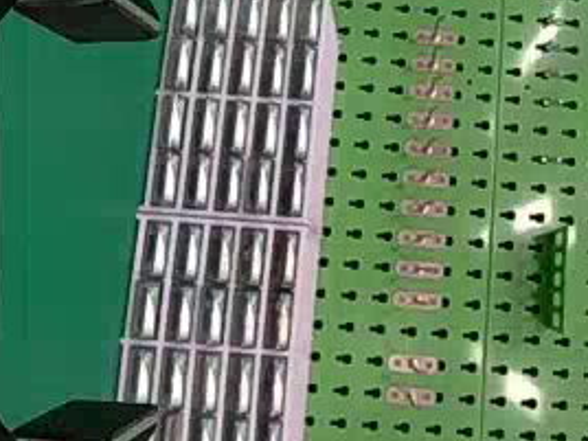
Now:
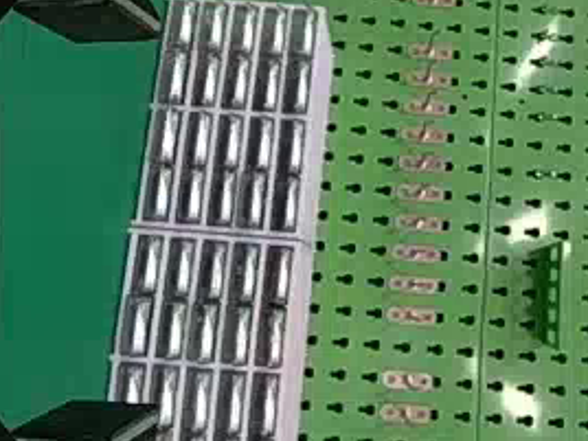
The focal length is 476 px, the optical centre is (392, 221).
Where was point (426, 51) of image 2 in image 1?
[432, 37]
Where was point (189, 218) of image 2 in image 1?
[197, 203]
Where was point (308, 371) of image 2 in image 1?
[314, 355]
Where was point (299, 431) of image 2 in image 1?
[306, 413]
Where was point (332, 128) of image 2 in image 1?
[338, 114]
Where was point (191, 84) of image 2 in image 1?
[197, 70]
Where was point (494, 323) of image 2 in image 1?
[500, 307]
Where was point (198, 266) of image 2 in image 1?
[206, 250]
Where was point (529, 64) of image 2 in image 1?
[535, 49]
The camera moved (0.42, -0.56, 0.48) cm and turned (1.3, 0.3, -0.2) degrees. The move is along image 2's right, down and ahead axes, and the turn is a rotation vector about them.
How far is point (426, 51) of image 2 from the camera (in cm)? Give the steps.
In image 1: (432, 37)
Lens distortion: small
Without the rotation = (432, 37) rotated by (-1.3, -0.3, 0.2) degrees = (430, 50)
Shift in x = 430 − 426 = 4 px, too small to triangulate
Depth ≈ 82.0 cm
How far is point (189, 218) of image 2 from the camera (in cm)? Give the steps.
In image 1: (197, 203)
Lens distortion: small
Without the rotation = (197, 203) rotated by (-1.3, -0.3, 0.2) degrees = (194, 213)
Shift in x = 194 − 189 = 5 px, too small to triangulate
Depth ≈ 61.4 cm
